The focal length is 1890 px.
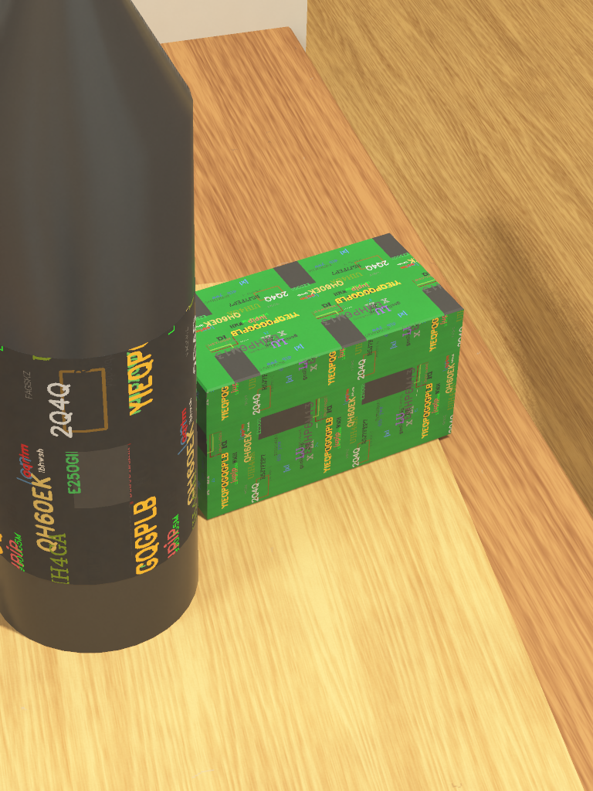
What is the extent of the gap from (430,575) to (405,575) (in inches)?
0.42

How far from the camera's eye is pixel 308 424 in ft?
2.707

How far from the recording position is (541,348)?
2.084 meters

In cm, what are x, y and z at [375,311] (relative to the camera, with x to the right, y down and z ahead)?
(3.5, -3.7, 82.6)

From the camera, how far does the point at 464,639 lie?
78.1 cm

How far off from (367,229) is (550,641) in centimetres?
30.0

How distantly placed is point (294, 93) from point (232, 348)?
345mm

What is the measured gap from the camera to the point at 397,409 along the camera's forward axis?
0.848 meters

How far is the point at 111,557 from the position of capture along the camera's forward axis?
2.416 ft

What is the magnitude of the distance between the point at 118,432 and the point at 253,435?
125 millimetres

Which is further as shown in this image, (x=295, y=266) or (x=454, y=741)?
(x=295, y=266)

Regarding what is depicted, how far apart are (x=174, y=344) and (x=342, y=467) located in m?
0.183

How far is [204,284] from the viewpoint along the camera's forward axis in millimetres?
961

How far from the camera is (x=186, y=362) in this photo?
707mm

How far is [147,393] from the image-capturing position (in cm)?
69.3

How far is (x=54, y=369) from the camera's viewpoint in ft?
2.208

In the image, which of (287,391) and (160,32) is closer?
(287,391)

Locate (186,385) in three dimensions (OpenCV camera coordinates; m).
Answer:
(-0.042, -0.004, 0.714)

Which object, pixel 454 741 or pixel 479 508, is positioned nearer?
pixel 454 741

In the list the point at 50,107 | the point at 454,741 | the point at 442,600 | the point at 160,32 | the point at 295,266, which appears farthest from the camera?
the point at 160,32

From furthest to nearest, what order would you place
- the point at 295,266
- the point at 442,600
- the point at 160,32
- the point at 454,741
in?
the point at 160,32 > the point at 295,266 > the point at 442,600 > the point at 454,741

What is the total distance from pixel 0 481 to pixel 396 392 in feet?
0.656

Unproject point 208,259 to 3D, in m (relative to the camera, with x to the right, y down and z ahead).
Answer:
(-0.046, -0.071, 0.982)
